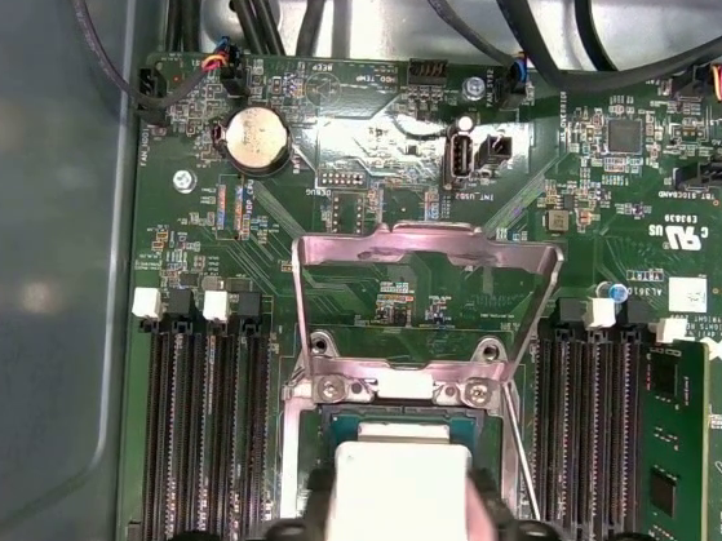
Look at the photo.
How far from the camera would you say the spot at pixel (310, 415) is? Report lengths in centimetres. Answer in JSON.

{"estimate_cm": 16.4}

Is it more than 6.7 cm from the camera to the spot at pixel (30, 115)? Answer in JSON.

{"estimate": true}

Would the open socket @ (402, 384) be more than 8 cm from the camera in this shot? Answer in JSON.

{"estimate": true}

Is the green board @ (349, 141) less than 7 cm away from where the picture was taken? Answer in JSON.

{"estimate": false}

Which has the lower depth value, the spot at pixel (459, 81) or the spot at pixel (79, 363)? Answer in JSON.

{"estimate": "spot at pixel (79, 363)"}

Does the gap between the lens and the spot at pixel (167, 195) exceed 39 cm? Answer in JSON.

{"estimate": false}

